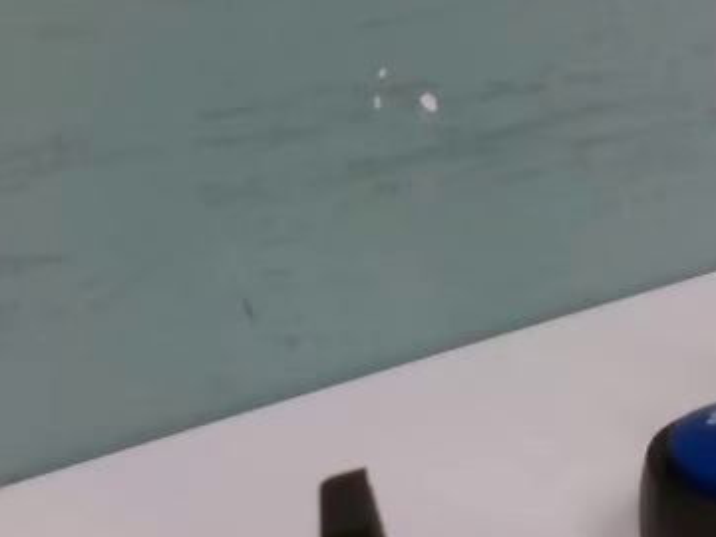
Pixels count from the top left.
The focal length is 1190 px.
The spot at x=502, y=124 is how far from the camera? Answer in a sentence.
Along the camera's viewing axis, the spot at x=502, y=124 is 23.0 in out.

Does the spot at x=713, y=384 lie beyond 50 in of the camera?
No

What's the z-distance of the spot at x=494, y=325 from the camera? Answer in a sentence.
The estimated depth of the spot at x=494, y=325 from the camera is 23.9 in.

